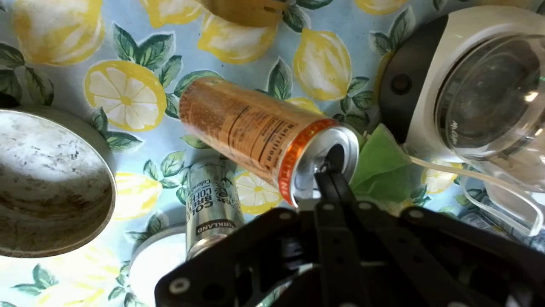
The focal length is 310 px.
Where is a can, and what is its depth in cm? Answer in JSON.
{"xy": [214, 218], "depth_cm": 27.6}
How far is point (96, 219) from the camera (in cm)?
34.8
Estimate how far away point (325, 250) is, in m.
0.094
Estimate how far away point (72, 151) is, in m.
0.338
